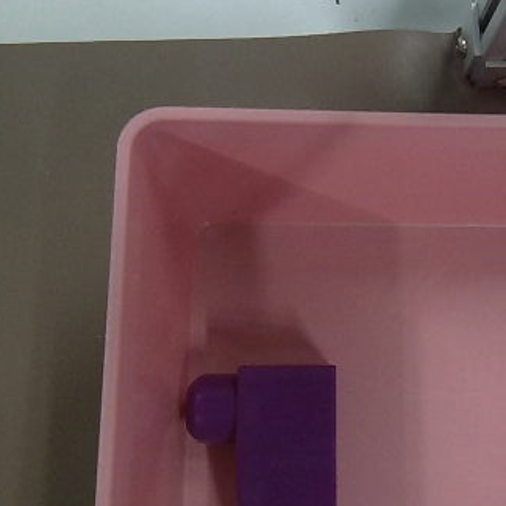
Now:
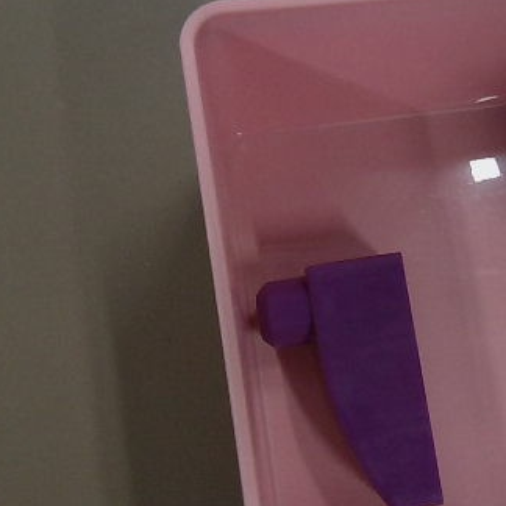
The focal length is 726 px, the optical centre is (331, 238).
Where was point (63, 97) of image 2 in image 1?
[51, 165]
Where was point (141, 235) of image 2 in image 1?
[98, 307]
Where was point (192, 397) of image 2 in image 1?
hidden
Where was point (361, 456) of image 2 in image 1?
out of view
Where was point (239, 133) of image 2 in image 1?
[209, 221]
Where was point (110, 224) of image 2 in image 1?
[71, 292]
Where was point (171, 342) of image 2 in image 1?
hidden
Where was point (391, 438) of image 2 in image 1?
out of view
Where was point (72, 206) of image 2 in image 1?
[39, 271]
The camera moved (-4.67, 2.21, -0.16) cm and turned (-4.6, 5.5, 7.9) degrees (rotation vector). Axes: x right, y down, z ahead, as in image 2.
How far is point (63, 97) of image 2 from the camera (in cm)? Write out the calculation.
In image 1: (51, 165)
Lens distortion: small
Without the rotation = (51, 165) rotated by (4.6, -5.5, -7.9) degrees = (-47, 148)
Parallax in x = -47 - 63 = -110 px
Pixels from centre = -47 - 331 = -378 px
Depth = (focal length * move right - pixels from centre * move ahead) / parallax = (726 * (-4.67) - (-378) * (-0.16)) / (-110) = (-3390.42 - 60.48) / (-110) = -3450.9 / (-110) = 31.4 cm
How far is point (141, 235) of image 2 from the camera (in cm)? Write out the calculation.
In image 1: (98, 307)
Lens distortion: small
Without the rotation = (98, 307) rotated by (4.6, -5.5, -7.9) degrees = (29, 287)
Parallax in x = 29 - 141 = -112 px
Pixels from centre = 29 - 331 = -302 px
Depth = (focal length * move right - pixels from centre * move ahead) / parallax = (726 * (-4.67) - (-302) * (-0.16)) / (-112) = (-3390.42 - 48.32) / (-112) = -3438.74 / (-112) = 30.7 cm
